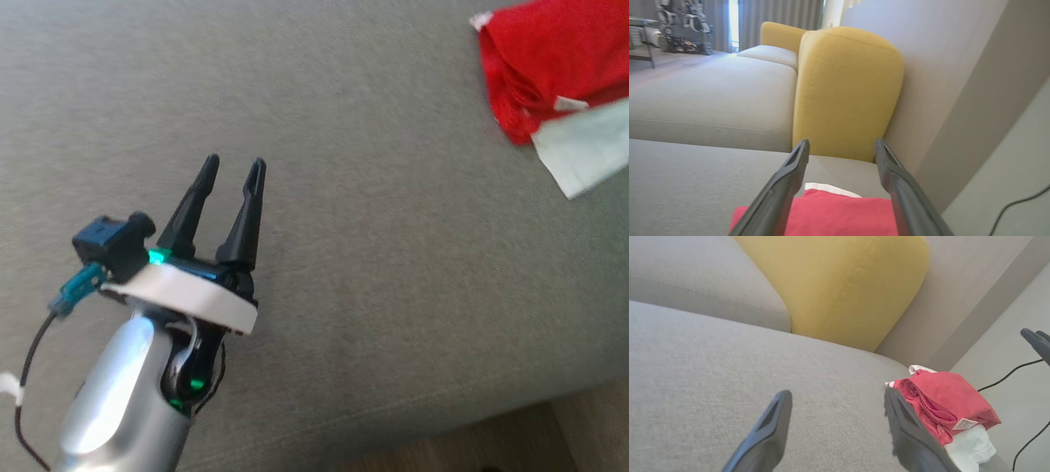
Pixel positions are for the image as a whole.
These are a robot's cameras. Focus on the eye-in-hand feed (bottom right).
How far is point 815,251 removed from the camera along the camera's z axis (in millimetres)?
641

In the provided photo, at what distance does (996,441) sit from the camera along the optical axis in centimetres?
74.4

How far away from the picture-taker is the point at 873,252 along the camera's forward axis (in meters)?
0.566

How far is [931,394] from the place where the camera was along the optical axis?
1.151 ft

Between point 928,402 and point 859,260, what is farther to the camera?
point 859,260

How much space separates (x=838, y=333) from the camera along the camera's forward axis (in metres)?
0.667

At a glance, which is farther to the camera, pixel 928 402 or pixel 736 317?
pixel 736 317

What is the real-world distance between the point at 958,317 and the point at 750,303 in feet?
1.843

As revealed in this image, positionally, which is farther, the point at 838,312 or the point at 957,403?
the point at 838,312

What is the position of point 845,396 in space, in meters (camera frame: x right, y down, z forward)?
(0.007, 0.056, 0.305)

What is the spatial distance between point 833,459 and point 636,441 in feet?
0.473

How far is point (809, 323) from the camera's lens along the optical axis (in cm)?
64.0

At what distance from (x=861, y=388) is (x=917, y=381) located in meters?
0.087

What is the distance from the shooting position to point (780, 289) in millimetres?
725

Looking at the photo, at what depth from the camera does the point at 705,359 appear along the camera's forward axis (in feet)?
0.742

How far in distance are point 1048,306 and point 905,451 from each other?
3.036 feet

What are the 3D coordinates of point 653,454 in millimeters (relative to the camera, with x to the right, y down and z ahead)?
(-112, 60, 130)
